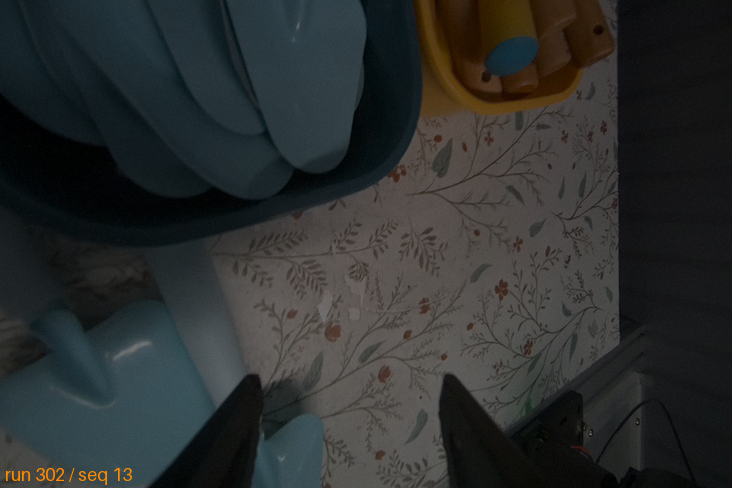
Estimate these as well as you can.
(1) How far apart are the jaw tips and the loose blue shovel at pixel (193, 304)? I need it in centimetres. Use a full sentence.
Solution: Right now, the loose blue shovel at pixel (193, 304) is 9.4 cm from the gripper tips.
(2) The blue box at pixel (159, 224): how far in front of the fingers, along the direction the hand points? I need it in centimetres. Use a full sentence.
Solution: Ignoring sideways offset, the blue box at pixel (159, 224) is ahead of the fingertips along the approach axis by 2.7 cm.
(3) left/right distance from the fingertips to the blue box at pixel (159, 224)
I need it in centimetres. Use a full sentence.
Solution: The arm's lateral step to align the jaws with the blue box at pixel (159, 224) is 6.3 cm to the left.
